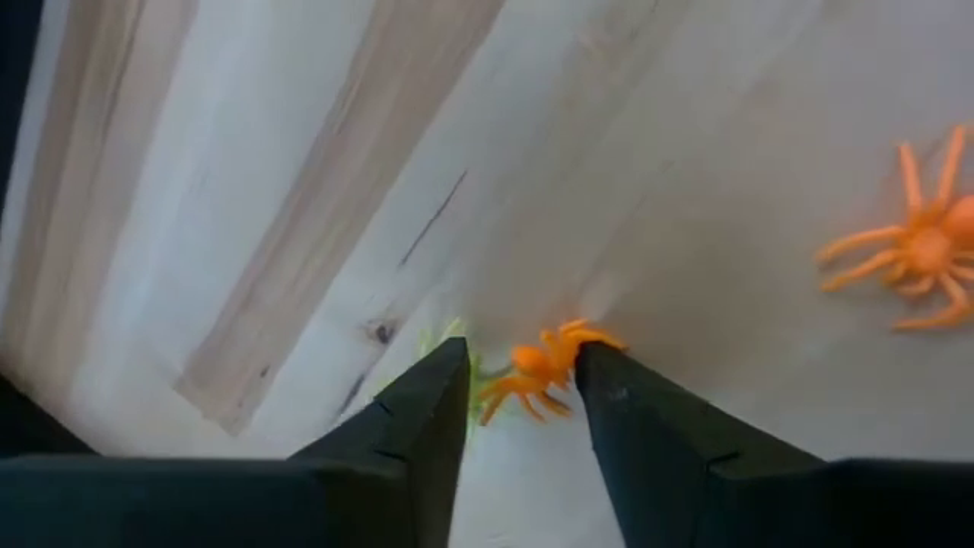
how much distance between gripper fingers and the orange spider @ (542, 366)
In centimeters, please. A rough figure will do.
1
